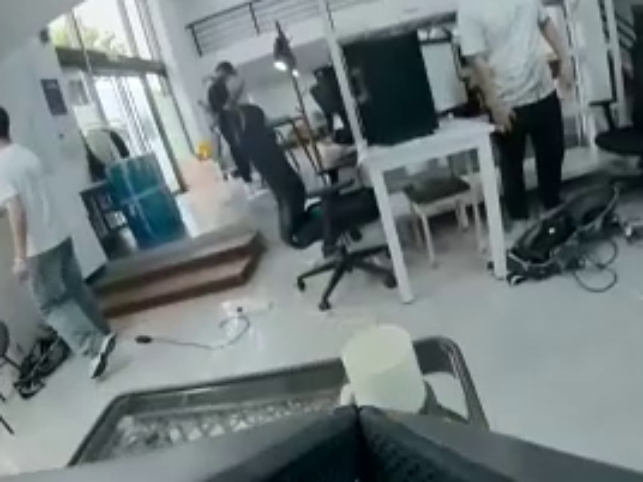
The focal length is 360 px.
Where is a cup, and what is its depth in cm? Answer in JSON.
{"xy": [382, 365], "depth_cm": 37.6}
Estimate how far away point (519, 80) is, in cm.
170.5
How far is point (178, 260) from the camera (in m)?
2.838
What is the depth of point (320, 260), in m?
2.549
